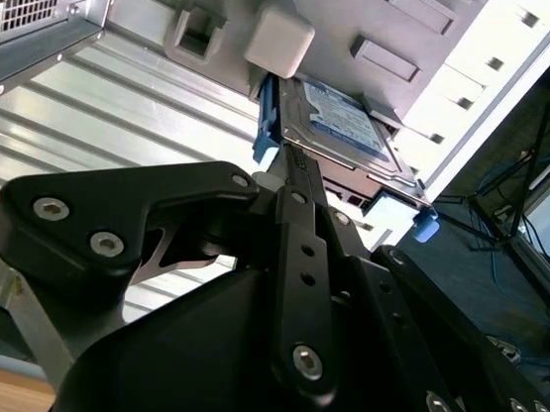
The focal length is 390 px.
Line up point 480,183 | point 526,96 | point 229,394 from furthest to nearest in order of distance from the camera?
point 480,183
point 526,96
point 229,394

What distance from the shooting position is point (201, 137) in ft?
1.22

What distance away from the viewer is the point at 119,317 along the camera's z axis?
0.08 m

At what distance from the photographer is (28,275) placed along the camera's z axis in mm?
75

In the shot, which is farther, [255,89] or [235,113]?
[235,113]

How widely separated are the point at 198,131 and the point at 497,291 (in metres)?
1.69

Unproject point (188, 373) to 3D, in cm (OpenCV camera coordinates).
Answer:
(-1.4, 2.7, 6.3)

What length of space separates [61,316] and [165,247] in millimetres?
35

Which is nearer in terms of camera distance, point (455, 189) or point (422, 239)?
point (422, 239)

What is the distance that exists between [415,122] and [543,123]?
41.90 inches

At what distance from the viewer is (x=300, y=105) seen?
25.5 cm

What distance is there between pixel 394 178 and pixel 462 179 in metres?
1.24

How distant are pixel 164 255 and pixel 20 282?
0.04 metres

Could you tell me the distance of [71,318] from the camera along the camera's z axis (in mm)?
72

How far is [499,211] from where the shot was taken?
135.5 centimetres

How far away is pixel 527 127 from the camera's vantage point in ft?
4.04

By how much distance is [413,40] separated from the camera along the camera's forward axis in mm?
315

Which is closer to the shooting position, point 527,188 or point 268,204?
point 268,204

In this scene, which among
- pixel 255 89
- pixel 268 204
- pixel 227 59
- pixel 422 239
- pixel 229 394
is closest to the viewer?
pixel 229 394

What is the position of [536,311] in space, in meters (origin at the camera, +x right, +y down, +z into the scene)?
(1.137, 0.458, 1.725)

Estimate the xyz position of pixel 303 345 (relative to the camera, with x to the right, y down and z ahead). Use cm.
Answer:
(0.5, 2.5, 7.1)

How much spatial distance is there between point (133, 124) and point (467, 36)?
30.3 cm

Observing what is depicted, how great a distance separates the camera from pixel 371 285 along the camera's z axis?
9.6 cm
